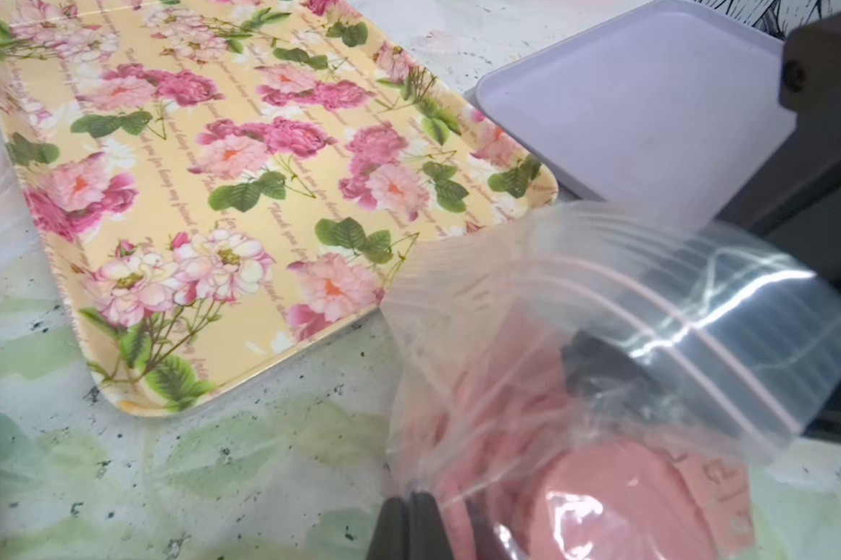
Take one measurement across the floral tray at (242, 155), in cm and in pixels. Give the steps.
Physical size ≈ 21.5 cm
Edge pixels: (35, 222), (431, 74)
Size in the image = √((431 − 35)² + (222 − 74)²) = 423 px
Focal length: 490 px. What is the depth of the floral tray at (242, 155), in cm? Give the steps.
Depth = focal length × physical size ÷ size in the image = 490 × 21.5 ÷ 423 = 24.9 cm
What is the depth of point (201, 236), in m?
0.212
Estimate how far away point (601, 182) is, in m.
0.275
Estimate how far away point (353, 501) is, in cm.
15.6
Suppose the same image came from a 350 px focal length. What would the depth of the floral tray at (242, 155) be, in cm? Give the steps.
Depth = focal length × physical size ÷ size in the image = 350 × 21.5 ÷ 423 = 17.8 cm
